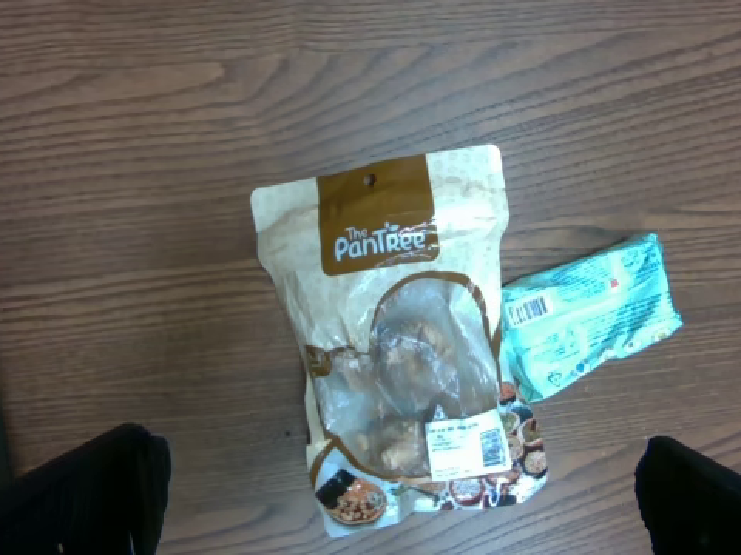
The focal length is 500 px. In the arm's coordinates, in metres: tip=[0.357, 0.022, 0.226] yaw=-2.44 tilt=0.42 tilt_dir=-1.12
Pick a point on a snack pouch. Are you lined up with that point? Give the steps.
Snack pouch: pixel (399, 339)
Where the gripper would land: (360, 319)
Gap right in the picture ~ 0.023 m
Gap up in the picture ~ -0.013 m
Picture right, in the arm's axes = (cos(yaw), sin(yaw)) = (cos(-2.44), sin(-2.44)) = (-0.764, -0.645)
Picture up, in the arm's axes = (-sin(yaw), cos(yaw)) = (0.645, -0.764)
Move = gap right * picture right + gap up * picture up = 0.023 * (-0.764, -0.645) + (-0.013) * (0.645, -0.764) = (-0.026, -0.005) m
Target = tip + move = (0.357, 0.022) + (-0.026, -0.005) = (0.331, 0.017) m
Length of the move = sqrt((-0.026)**2 + (-0.005)**2) = 0.026 m
Lined up (within 0.02 m)? 0.026 >= 0.02, so no
